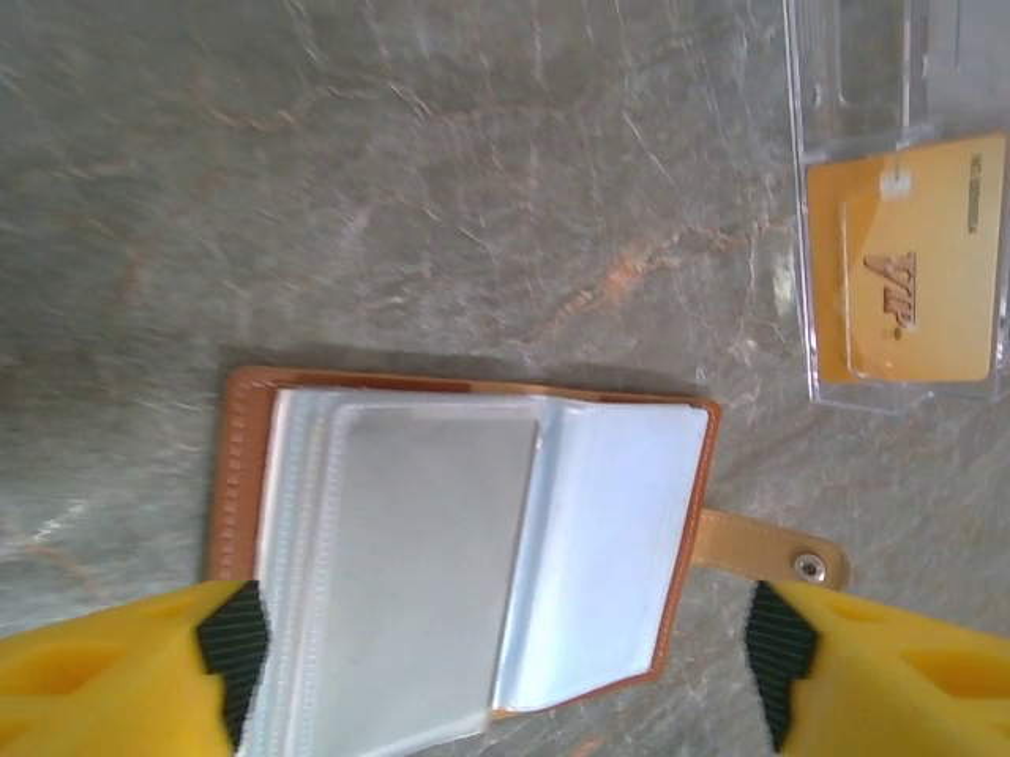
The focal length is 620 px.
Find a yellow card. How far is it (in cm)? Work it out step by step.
Position in the image: (903, 221)
Opposite edges: (906, 150), (906, 380)
Apparent span = 380 - 150 = 230 px
Physical span: about 8.4 cm
Depth = focal length * physical span / apparent span = 620 * 8.4 / 230 = 22.6 cm
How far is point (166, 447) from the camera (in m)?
0.125
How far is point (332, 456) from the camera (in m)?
0.137
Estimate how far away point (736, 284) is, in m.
0.212
